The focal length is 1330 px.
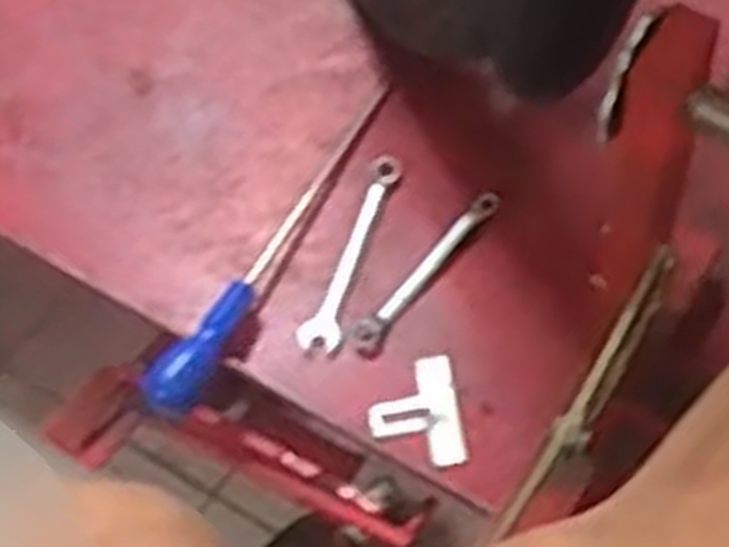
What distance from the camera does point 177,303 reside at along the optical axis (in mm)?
841

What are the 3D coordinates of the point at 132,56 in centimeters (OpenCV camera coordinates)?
(-15.6, -14.9, 93.7)

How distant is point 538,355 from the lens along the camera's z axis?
2.722ft

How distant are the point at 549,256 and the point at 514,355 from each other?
0.219 feet

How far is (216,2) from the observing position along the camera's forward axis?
0.96 meters

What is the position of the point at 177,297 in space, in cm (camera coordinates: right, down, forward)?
(-11.2, 1.4, 84.3)

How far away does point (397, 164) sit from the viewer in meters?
0.89

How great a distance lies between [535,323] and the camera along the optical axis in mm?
833

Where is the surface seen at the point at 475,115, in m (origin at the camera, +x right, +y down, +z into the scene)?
(0.076, -0.107, 0.901)

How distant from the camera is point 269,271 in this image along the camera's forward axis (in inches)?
33.80

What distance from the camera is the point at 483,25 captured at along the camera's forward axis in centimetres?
69.2

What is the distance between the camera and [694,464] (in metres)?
0.35

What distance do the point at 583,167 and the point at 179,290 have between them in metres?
0.27

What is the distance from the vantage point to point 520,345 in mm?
831
